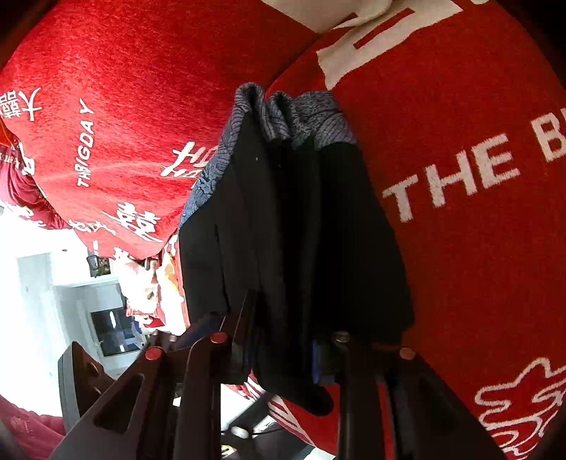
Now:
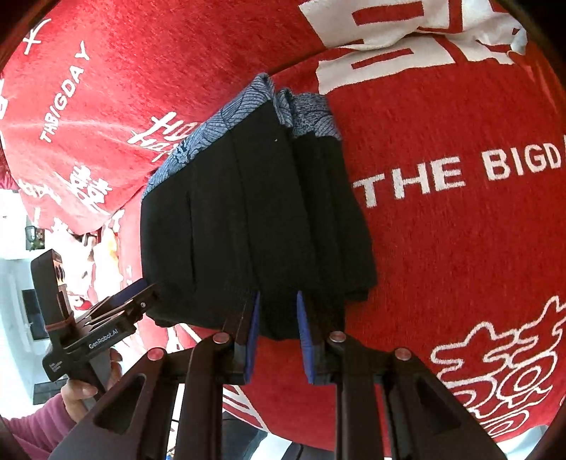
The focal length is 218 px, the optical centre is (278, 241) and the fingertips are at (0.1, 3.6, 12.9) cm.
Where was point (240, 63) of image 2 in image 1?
[235, 78]
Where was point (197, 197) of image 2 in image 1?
[222, 229]
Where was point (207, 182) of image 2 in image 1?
[225, 214]
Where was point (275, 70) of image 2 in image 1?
[276, 74]
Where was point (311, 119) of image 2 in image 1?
[312, 126]
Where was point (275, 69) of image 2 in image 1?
[275, 73]
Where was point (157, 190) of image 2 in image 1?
[190, 222]
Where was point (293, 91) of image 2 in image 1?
[291, 94]
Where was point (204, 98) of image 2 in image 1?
[215, 122]
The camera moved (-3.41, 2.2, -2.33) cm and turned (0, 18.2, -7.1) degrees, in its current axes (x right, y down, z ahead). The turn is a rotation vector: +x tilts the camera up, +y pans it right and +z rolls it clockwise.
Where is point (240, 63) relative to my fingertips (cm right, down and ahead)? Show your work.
In image 1: (235, 78)
Lens distortion: too large to triangulate
Estimated depth ≈ 17.7 cm
Right of the camera ≈ -4.1 cm
Down from the camera ≈ -19.4 cm
From the fingertips = (right, down, depth) − fingertips = (-4.1, -19.4, 17.7) − (0.1, 3.6, 12.9) = (-4.2, -23.0, 4.8) cm
Is that point where the fingertips would close? no
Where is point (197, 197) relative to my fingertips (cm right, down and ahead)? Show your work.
In image 1: (222, 229)
Lens distortion: small
Corrected for the turn = (222, 229) rotated by (0, -18.2, 7.1) degrees = (141, 215)
Disparity in x = 141 − 197 = -56 px
Pixels from centre = 141 − 278 = -137 px
Depth = (focal length × move right − pixels from centre × move ahead) ÷ disparity = (218 × (-3.41) − (-137) × (-2.33)) ÷ (-56) = (-743.38 − 319.21) ÷ (-56) = -1062.59 ÷ (-56) = 19.0 cm
Right of the camera ≈ -7.4 cm
Down from the camera ≈ -4.0 cm
From the fingertips = (right, down, depth) − fingertips = (-7.4, -4.0, 19.0) − (0.1, 3.6, 12.9) = (-7.5, -7.6, 6.1) cm
Is that point where the fingertips would close? no
